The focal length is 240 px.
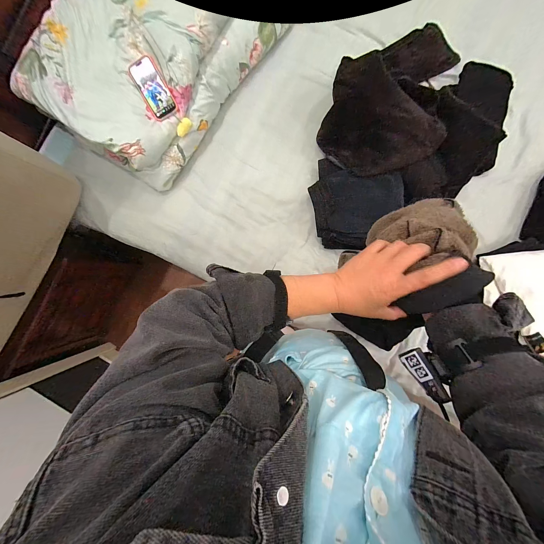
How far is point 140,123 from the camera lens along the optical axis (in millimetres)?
695

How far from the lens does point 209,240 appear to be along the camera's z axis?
86.3cm

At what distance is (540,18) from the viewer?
0.92 meters

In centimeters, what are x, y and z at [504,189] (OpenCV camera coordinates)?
(81.9, -29.0, 83.0)

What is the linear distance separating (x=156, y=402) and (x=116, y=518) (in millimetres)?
71

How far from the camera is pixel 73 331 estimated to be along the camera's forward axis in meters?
1.09

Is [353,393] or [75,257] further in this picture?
[75,257]

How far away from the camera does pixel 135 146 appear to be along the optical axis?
69.0 cm

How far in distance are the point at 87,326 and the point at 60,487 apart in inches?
49.63

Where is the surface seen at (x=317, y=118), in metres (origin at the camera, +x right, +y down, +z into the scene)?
(0.162, -0.540, 0.833)

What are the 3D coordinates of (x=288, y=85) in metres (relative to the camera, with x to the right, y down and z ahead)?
(0.059, -0.678, 0.858)

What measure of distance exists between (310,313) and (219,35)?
90.1cm

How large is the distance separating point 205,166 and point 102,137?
31.5 cm

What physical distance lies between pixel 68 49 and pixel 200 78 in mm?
355

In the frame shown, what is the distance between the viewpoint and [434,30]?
82.2 cm

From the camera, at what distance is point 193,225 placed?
86.3 cm

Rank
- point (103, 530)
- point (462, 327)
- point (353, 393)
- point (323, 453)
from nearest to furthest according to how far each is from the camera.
point (103, 530)
point (323, 453)
point (353, 393)
point (462, 327)

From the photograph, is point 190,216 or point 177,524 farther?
point 190,216

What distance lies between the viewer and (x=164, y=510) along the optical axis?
12.3 centimetres

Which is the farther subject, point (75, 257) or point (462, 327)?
point (75, 257)

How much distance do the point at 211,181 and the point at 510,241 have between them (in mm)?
1085

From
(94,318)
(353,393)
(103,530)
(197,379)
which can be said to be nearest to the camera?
(103,530)

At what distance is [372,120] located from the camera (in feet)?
2.29
